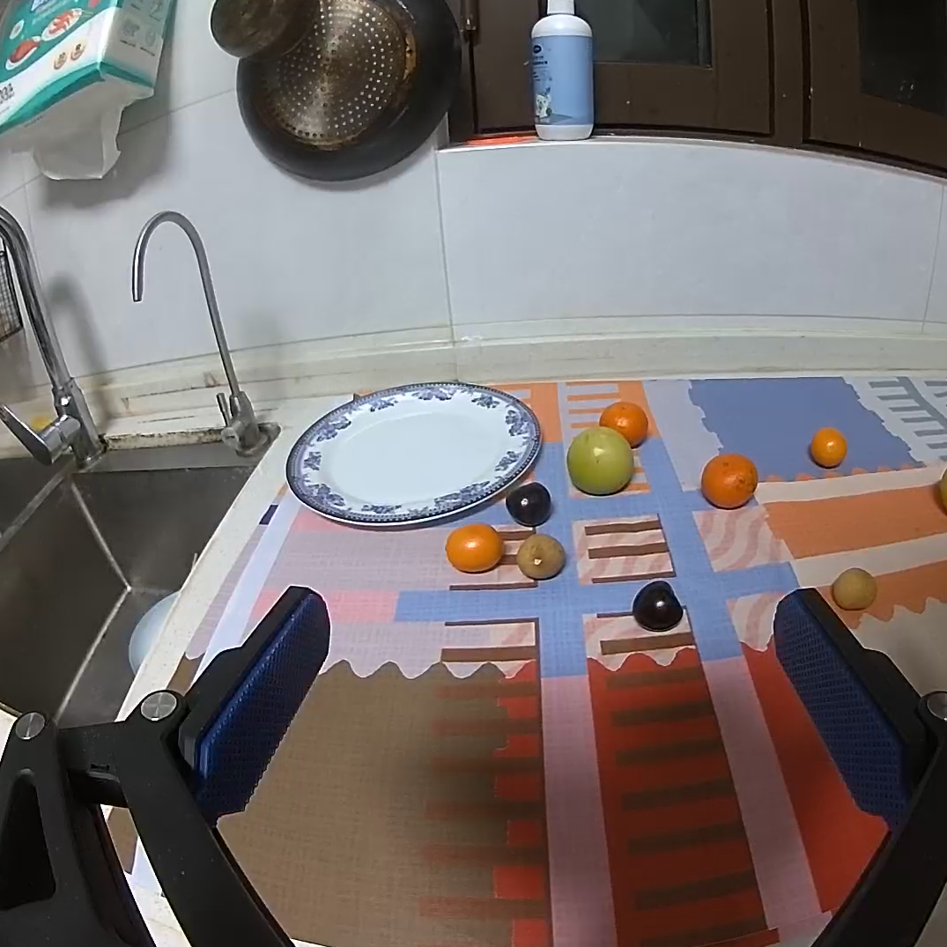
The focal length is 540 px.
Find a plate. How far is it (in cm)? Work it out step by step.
Location: (413, 454)
Edges: (288, 481), (539, 426)
Size in pixels = √((539 - 288)² + (481 - 426)²) = 257 px
Actual size ≈ 21.4 cm
Depth = focal length × actual size / size in pixels = 540 × 21.4 / 257 = 45.0 cm
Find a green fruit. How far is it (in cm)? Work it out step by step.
Location: (599, 457)
Edges: (600, 427), (600, 494)
Size in pixels = 494 - 427 = 67 px
Actual size ≈ 4.8 cm
Depth = focal length × actual size / size in pixels = 540 × 4.8 / 67 = 38.7 cm
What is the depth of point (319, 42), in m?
0.351
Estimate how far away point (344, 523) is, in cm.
37.3
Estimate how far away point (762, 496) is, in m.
0.384
